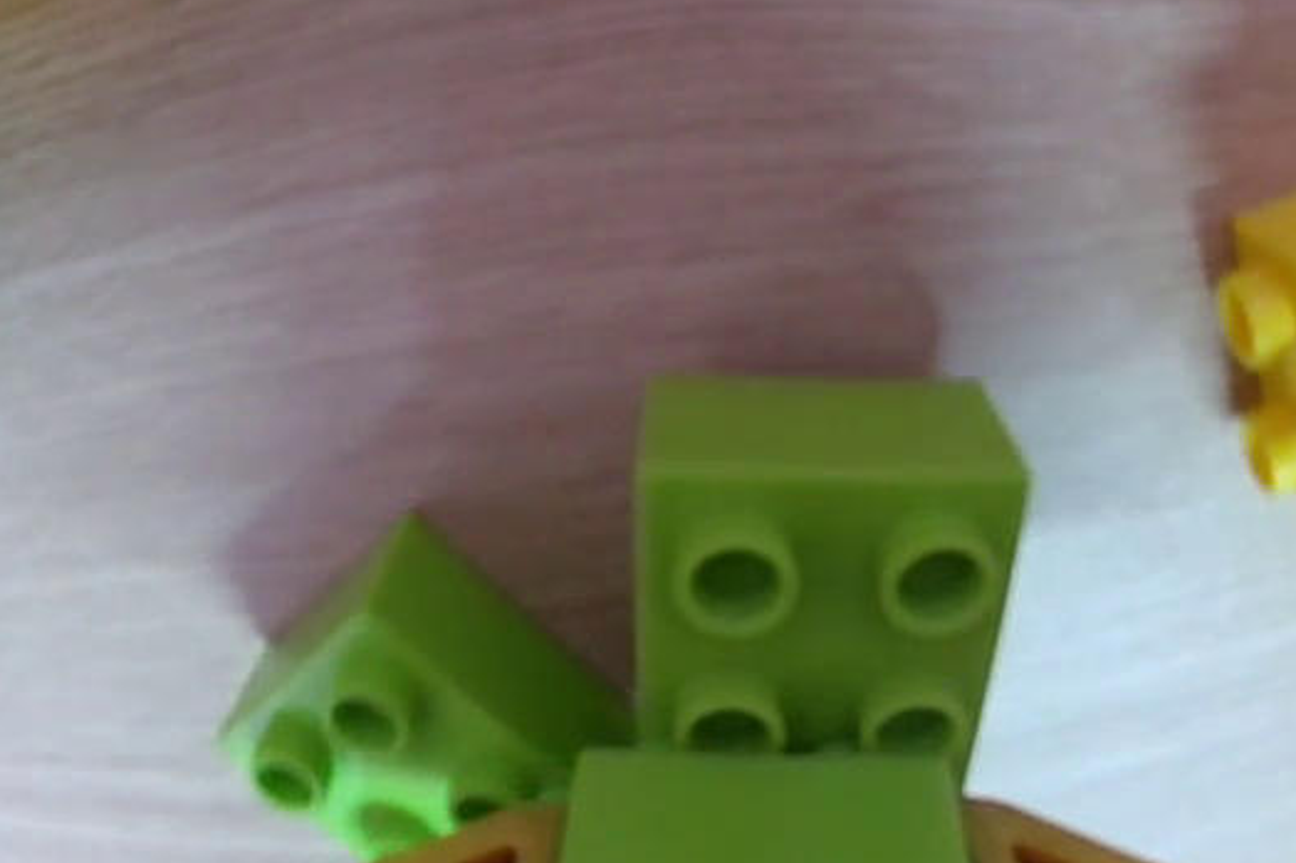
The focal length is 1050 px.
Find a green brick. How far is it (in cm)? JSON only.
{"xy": [822, 522], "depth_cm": 8.1}
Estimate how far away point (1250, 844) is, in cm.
13.3
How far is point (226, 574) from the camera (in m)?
0.111
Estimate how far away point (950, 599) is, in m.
0.082
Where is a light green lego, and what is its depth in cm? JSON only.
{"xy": [419, 710], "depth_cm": 9.2}
